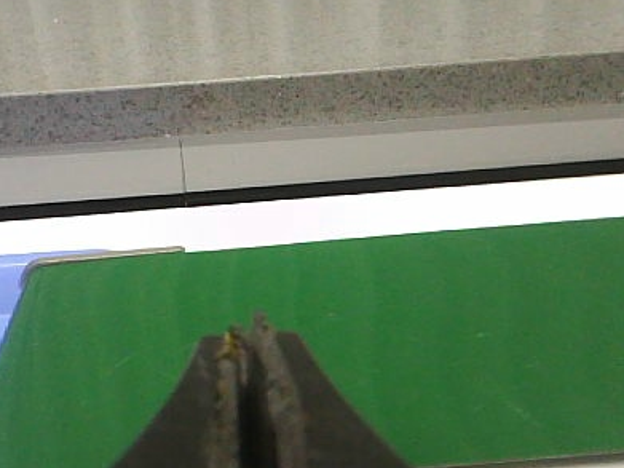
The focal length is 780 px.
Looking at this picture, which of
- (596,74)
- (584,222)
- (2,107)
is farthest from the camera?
(596,74)

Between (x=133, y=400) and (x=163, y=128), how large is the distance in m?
0.288

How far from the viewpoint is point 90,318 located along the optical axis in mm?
331

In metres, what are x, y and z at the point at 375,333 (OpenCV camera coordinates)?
(0.025, 0.040, 0.320)

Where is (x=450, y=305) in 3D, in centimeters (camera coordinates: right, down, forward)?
(5.7, 3.0, 33.5)

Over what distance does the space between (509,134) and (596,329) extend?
28.6 centimetres

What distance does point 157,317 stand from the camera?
33.2cm

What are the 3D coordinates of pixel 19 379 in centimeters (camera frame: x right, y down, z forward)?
(-11.3, 5.6, 29.7)

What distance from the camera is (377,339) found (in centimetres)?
31.7

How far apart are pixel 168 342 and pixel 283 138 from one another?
0.878ft

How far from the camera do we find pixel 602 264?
359mm

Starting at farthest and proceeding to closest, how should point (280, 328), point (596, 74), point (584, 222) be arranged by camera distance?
point (596, 74) → point (584, 222) → point (280, 328)

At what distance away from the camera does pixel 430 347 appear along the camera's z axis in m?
0.311

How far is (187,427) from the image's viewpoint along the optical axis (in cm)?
8.9

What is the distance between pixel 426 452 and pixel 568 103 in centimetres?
37.7

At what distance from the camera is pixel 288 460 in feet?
0.272

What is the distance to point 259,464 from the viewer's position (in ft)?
0.348

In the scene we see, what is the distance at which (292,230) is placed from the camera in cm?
52.6

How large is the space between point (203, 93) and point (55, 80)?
10.7 cm

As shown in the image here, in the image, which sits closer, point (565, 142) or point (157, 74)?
point (157, 74)

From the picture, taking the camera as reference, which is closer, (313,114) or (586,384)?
(586,384)

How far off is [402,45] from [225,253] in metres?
0.276

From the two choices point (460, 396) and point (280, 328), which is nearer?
point (460, 396)
